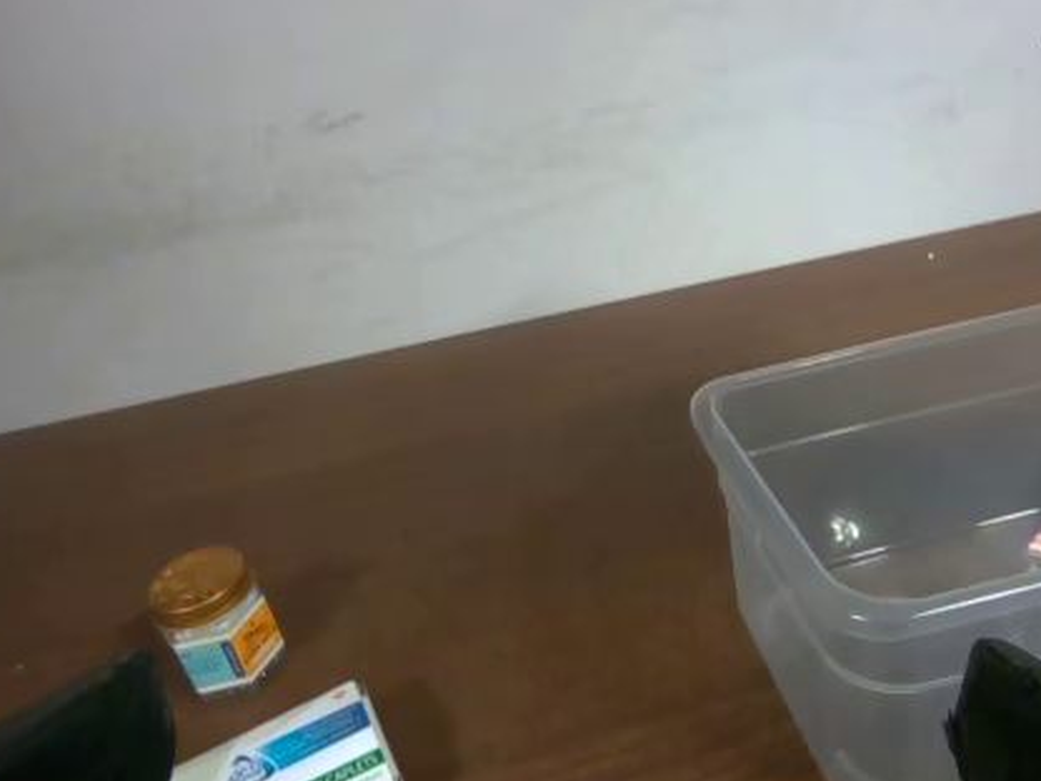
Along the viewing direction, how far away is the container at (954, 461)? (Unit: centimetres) Roughly 33.5 centimetres
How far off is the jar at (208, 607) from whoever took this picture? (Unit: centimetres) Roughly 31.3 centimetres
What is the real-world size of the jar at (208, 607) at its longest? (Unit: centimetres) Roughly 5.9 centimetres
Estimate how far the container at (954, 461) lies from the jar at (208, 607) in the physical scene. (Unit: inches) Roughly 12.0 inches
